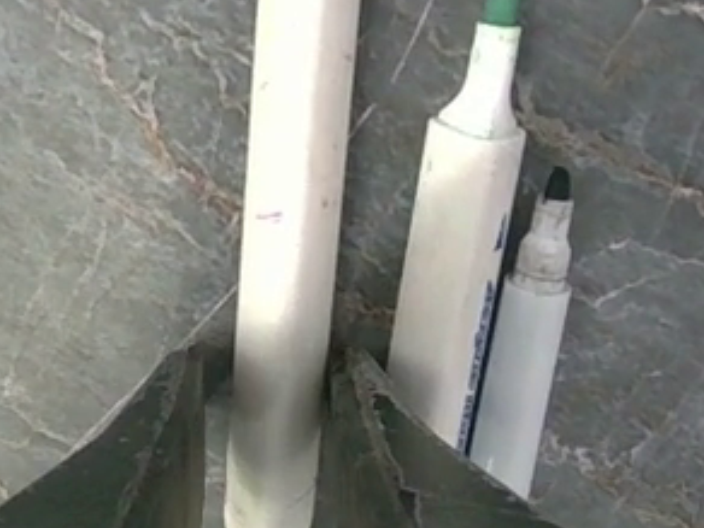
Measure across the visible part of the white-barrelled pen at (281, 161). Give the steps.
Real size ≈ 1.2 cm
Opposite edges: (249, 159), (342, 166)
Apparent size = √((342 − 249)² + (166 − 159)²) = 93 px
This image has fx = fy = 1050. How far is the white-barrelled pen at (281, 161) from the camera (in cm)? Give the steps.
Depth = focal length × real size / apparent size = 1050 × 1.2 / 93 = 13.5 cm
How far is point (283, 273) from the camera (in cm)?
13.7
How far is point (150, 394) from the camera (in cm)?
12.3
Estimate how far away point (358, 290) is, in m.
0.148
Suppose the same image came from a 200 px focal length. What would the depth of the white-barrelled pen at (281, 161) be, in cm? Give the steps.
Depth = focal length × real size / apparent size = 200 × 1.2 / 93 = 2.6 cm
